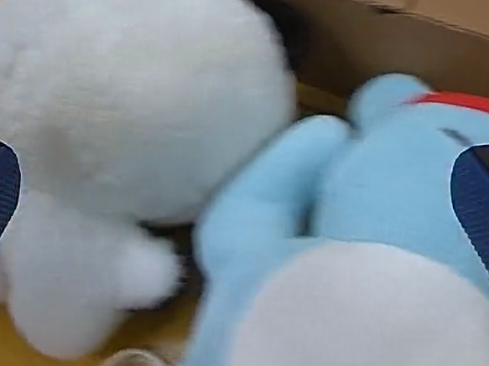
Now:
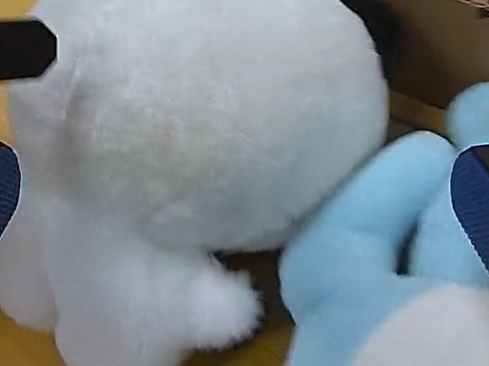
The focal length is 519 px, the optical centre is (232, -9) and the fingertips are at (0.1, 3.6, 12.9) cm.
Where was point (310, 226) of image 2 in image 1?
[219, 196]
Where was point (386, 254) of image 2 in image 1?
[285, 218]
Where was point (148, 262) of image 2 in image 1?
[81, 231]
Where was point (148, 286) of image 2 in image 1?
[82, 252]
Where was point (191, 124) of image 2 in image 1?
[113, 109]
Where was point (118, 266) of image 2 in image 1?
[57, 236]
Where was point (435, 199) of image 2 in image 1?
[330, 172]
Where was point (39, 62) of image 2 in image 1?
out of view
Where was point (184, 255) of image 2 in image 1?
[111, 223]
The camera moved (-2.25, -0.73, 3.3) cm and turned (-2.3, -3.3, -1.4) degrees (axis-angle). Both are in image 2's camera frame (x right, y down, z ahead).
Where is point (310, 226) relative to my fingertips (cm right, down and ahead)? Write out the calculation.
Match in image 1: (219, 196)
Lens distortion: too large to triangulate
Estimated depth ≈ 17.2 cm
Right of the camera ≈ 2.8 cm
Down from the camera ≈ 8.5 cm
From the fingertips = (right, down, depth) − fingertips = (2.8, 8.5, 17.2) − (0.1, 3.6, 12.9) = (2.7, 4.9, 4.3) cm
Between the fingers? no
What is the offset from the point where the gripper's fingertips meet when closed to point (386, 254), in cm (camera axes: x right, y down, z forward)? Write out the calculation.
Match in image 1: (285, 218)
Lens distortion: too large to triangulate
Estimated depth ≈ 15.7 cm
Right of the camera ≈ 5.3 cm
Down from the camera ≈ 9.1 cm
From the fingertips = (right, down, depth) − fingertips = (5.3, 9.1, 15.7) − (0.1, 3.6, 12.9) = (5.2, 5.5, 2.8) cm
Between the fingers? no
